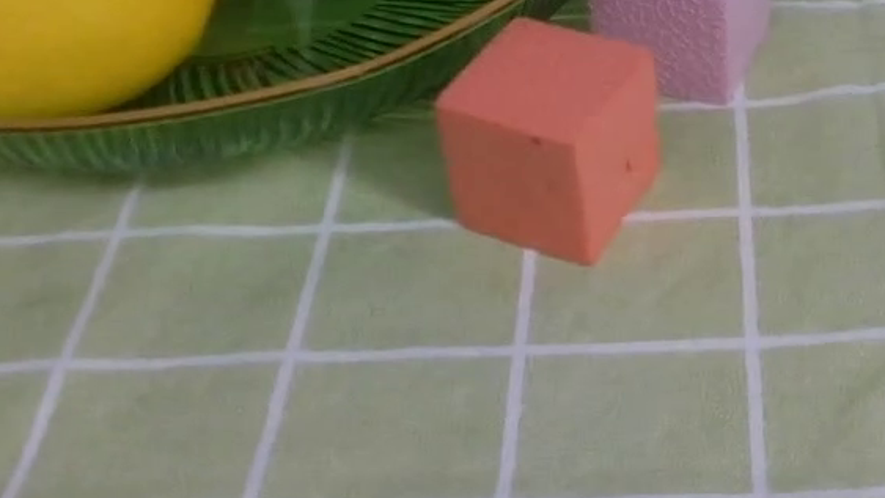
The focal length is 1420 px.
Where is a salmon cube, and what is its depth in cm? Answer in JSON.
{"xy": [550, 104], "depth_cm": 30.1}
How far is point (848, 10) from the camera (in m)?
0.383
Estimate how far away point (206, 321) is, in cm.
31.3
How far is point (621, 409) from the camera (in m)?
0.289
